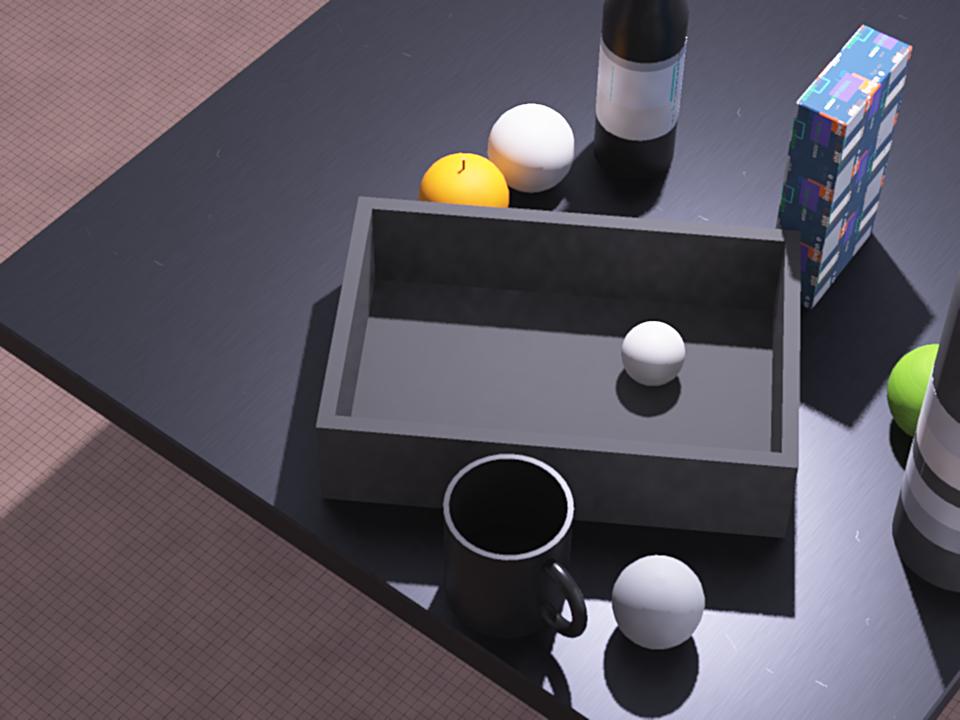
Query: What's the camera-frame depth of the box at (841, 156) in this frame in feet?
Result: Around 4.7 ft.
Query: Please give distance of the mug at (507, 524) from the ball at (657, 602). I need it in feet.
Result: The distance is about 0.4 ft.
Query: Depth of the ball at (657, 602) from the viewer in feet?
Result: 4.3 ft, roughly.
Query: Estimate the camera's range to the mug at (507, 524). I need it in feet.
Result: Somewhere near 4.6 ft.
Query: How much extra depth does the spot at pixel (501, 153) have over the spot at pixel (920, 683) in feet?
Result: Approximately 0.7 ft.
